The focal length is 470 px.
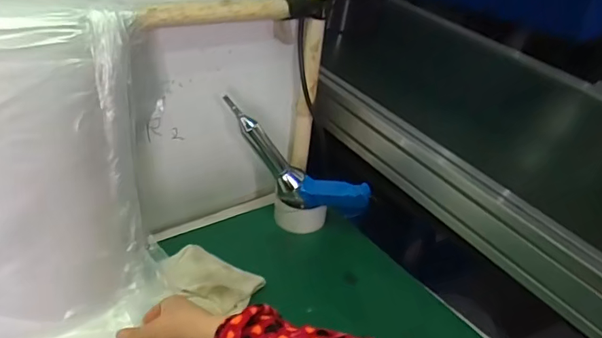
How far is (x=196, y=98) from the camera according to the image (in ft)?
2.175

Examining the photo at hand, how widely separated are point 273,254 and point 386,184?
21.8 cm

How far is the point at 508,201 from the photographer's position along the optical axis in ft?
1.939

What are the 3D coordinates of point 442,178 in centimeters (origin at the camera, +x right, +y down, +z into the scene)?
(19.6, 1.3, 65.4)

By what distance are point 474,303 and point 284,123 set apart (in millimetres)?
700

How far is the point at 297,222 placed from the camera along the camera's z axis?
732 millimetres

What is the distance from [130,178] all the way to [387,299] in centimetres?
36.8

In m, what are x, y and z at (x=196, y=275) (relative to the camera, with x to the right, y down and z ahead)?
(-0.139, 0.141, 0.625)

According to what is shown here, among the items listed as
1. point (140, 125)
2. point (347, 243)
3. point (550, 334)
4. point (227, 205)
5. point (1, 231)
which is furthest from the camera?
point (550, 334)

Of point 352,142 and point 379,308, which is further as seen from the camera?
point 352,142

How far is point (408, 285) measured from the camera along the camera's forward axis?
0.636m

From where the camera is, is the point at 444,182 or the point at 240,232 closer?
the point at 444,182

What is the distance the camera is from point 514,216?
577mm

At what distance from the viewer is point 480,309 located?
1140 millimetres

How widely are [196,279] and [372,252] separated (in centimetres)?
26.2

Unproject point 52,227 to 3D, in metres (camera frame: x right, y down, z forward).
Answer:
(-0.267, 0.062, 0.508)

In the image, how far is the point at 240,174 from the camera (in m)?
0.813

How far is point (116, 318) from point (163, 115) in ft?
0.862

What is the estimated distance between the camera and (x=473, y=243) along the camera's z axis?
0.640 metres

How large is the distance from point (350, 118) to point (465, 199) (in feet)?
0.736

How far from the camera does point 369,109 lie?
744 mm

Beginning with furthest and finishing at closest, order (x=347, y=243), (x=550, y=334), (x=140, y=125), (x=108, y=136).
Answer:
(x=550, y=334)
(x=347, y=243)
(x=140, y=125)
(x=108, y=136)

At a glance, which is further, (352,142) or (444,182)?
(352,142)
